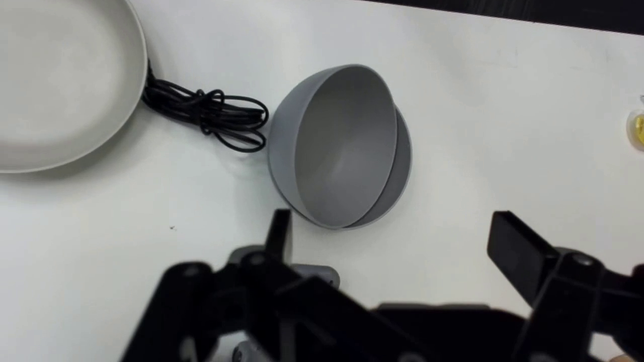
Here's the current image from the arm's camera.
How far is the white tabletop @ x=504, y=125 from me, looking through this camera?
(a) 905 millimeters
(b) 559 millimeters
(b) 559 millimeters
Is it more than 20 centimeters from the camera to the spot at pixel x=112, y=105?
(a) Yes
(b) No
(a) Yes
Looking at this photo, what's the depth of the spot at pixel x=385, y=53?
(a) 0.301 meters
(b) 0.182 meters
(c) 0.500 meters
(c) 0.500 meters
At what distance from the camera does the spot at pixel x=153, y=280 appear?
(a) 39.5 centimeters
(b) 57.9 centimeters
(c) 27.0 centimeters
(a) 39.5 centimeters
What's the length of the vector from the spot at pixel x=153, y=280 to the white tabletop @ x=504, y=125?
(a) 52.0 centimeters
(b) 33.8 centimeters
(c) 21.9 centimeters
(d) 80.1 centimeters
(a) 52.0 centimeters
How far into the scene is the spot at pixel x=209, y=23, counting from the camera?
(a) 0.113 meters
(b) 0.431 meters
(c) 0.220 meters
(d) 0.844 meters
(b) 0.431 meters
